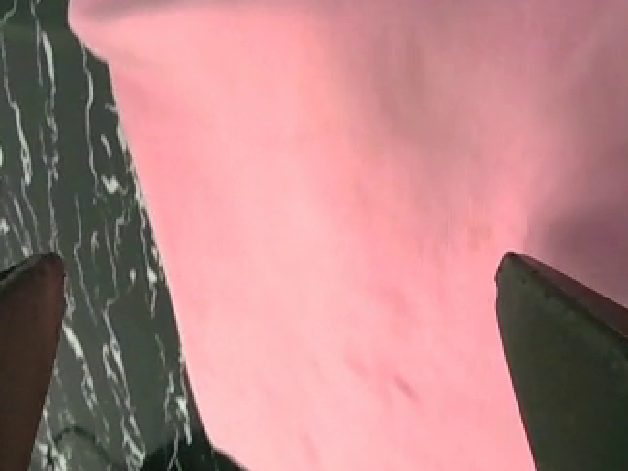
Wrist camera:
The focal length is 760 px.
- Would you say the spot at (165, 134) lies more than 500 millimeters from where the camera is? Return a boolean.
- False
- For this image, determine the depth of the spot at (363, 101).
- About 173 millimeters.
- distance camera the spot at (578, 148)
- About 139 millimeters.
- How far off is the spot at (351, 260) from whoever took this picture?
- About 199 millimeters.
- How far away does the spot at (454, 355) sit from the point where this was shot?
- About 182 millimeters.
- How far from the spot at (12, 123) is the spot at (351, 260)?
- About 325 millimeters.
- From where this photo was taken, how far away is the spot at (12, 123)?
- About 450 millimeters.
